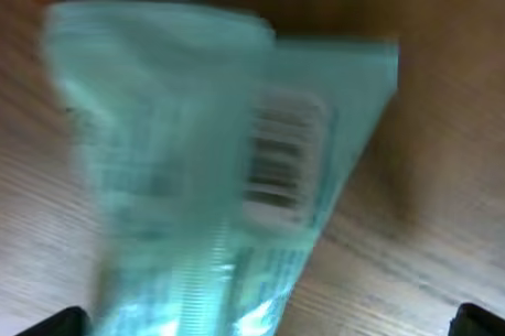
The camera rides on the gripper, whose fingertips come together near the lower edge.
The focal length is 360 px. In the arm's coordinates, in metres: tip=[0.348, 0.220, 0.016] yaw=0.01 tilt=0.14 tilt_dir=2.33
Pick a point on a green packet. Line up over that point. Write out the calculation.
Green packet: pixel (225, 115)
Where the gripper would land: (283, 276)
Gap right in the image ≈ -0.017 m
Gap up in the image ≈ 0.052 m
Image right, in the arm's axes = (cos(yaw), sin(yaw)) = (cos(0.01), sin(0.01)) = (1.000, 0.010)
Image up, in the arm's axes = (-sin(yaw), cos(yaw)) = (-0.010, 1.000)
Move = gap right × image right + gap up × image up = -0.017 × (1.000, 0.010) + 0.052 × (-0.010, 1.000) = (-0.018, 0.052) m
Target = tip + move = (0.348, 0.220) + (-0.018, 0.052) = (0.330, 0.272) m
Distance to move = √((-0.018)² + 0.052²) = 0.055 m
Lined up before the move (within 0.02 m)? 0.055 ≥ 0.02, so no
